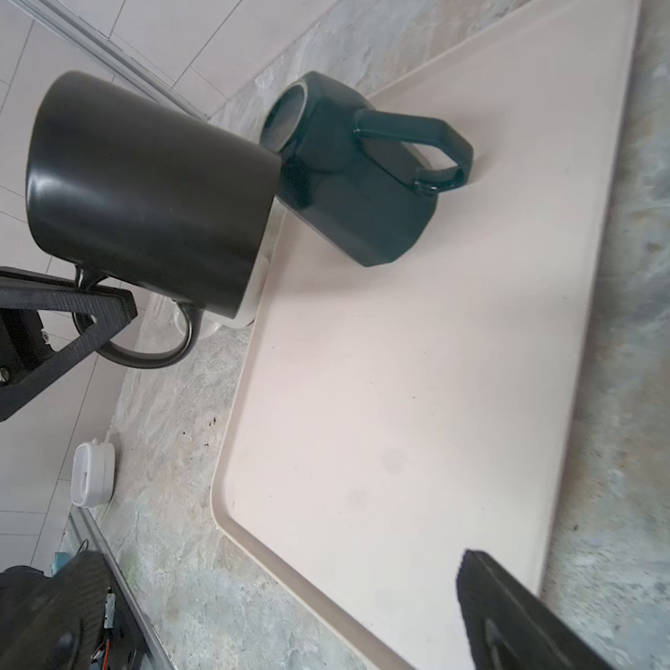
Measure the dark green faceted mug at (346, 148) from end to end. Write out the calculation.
Actual size ≈ 12.7 cm
Edges: (282, 94), (430, 218)
Size in the image = sqrt((430 - 282)^2 + (218 - 94)^2) = 193 px
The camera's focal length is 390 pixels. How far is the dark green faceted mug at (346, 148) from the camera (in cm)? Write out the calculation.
Distance from the camera = focal length * actual size / size in the image = 390 * 12.7 / 193 = 25.7 cm
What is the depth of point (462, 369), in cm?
22.9
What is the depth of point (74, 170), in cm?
17.3
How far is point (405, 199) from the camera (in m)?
0.261
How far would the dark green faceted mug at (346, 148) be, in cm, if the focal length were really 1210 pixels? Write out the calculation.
Distance from the camera = focal length * actual size / size in the image = 1210 * 12.7 / 193 = 79.6 cm
